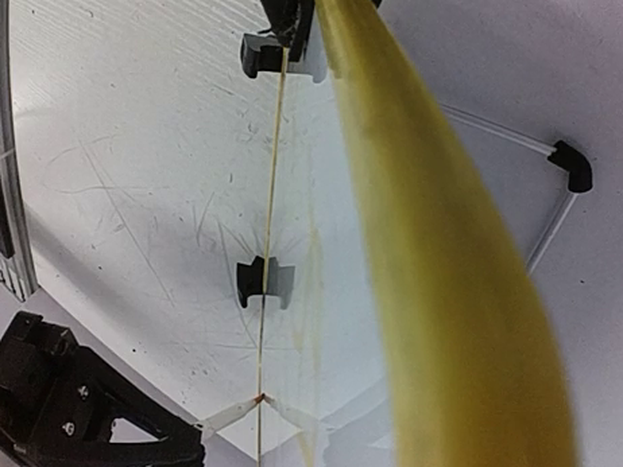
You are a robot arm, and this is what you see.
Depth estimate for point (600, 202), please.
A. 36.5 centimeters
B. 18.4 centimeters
B
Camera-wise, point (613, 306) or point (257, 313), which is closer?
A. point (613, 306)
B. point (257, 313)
A
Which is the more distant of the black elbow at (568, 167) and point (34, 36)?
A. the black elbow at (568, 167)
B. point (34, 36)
B
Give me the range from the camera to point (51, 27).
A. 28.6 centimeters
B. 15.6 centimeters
A
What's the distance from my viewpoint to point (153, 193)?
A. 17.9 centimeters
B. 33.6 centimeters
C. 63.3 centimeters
B
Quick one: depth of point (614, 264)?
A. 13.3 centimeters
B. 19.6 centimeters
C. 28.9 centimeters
B
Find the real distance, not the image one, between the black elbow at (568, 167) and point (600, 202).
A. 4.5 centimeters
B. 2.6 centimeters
B
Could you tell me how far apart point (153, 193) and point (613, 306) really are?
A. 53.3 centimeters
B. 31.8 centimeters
B
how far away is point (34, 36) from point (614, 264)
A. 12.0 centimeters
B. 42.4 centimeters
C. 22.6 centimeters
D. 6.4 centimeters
B
